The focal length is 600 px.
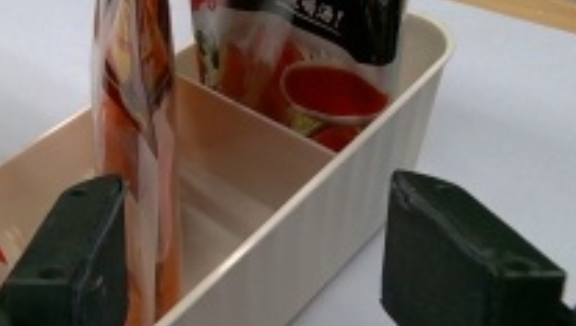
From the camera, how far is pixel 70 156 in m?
0.287

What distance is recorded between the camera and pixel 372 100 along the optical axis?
0.750 ft

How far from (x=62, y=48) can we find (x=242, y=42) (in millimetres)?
211

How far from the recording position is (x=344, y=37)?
0.227 metres

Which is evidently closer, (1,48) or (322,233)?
(322,233)

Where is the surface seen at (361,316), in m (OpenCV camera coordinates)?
(0.031, 0.066, 0.264)

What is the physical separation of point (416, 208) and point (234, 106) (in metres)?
0.188

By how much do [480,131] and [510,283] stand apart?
292mm

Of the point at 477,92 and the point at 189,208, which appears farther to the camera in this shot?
the point at 477,92

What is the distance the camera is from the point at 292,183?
0.274 m

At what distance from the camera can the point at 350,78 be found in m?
0.231

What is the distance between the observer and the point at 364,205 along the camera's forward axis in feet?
0.822

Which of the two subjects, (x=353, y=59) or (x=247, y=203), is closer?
(x=353, y=59)

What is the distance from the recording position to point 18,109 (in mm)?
378

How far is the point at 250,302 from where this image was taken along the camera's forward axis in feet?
0.657

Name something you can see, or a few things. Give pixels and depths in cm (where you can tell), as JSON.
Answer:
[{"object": "box", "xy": [272, 247], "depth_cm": 19.3}, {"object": "thin packet", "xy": [134, 81]}]

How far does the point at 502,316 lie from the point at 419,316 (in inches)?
0.74

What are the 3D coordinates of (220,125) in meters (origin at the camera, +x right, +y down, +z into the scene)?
(-0.033, -0.018, 0.286)
